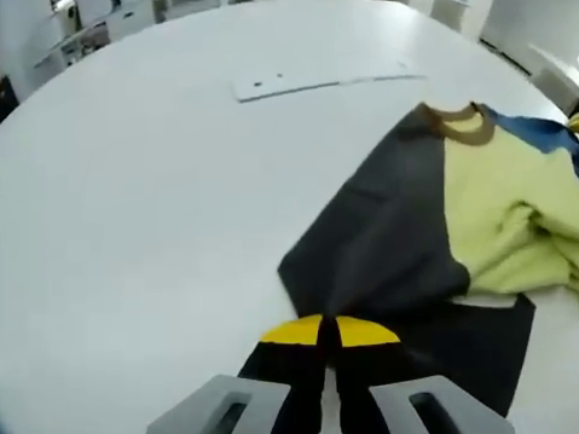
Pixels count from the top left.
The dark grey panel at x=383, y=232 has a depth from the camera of 6.2 inches.
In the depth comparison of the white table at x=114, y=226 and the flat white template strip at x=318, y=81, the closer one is the white table.
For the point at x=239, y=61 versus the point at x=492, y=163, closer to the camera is the point at x=492, y=163.
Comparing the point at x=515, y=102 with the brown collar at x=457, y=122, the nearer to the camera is the brown collar at x=457, y=122.
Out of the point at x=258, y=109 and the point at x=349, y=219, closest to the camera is the point at x=349, y=219.
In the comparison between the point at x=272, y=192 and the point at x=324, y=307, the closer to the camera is the point at x=324, y=307.
